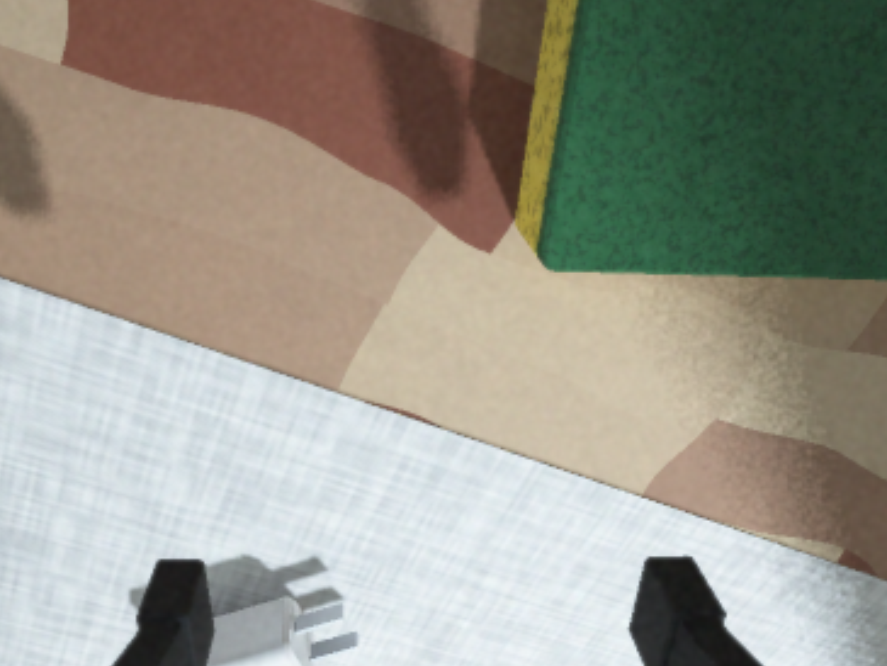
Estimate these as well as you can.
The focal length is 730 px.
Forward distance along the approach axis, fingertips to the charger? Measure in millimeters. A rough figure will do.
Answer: 49mm
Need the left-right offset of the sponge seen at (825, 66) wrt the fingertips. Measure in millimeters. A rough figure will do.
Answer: 71mm right
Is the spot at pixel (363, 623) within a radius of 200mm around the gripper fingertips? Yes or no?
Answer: yes
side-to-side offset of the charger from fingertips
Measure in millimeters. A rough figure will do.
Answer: 39mm left
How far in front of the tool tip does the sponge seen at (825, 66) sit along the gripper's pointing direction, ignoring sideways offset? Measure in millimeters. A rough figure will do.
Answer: 44mm
